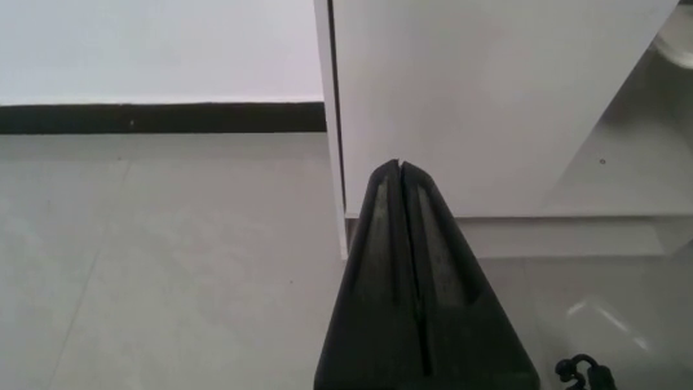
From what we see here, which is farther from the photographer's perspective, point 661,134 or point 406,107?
point 661,134

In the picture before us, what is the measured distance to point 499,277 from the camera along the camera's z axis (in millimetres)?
582

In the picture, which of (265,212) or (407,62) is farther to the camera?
(265,212)

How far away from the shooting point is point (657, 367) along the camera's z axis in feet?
1.676

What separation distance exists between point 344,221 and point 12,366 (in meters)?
0.452

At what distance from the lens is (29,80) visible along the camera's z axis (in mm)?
644

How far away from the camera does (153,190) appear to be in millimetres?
665

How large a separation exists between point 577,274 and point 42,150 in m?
0.863

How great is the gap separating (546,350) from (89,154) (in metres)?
0.752

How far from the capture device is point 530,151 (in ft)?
1.284

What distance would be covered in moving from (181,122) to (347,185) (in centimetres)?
40.1

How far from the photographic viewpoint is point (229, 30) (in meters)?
0.573

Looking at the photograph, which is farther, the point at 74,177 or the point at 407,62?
the point at 74,177

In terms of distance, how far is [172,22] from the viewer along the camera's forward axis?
566 millimetres

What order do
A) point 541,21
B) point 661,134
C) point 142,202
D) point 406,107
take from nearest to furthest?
1. point 541,21
2. point 406,107
3. point 661,134
4. point 142,202

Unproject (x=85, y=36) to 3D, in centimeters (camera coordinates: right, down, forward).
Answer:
(-35.6, -21.7, 58.4)

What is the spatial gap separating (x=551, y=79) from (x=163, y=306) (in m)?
0.530

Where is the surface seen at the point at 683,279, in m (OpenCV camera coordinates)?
(0.479, 0.121, 0.570)

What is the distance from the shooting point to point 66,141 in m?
0.720

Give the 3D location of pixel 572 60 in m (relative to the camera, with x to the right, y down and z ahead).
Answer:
(0.169, -0.101, 0.306)

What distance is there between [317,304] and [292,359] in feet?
0.249

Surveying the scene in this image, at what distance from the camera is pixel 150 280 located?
0.587m

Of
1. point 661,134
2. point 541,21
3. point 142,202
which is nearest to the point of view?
point 541,21
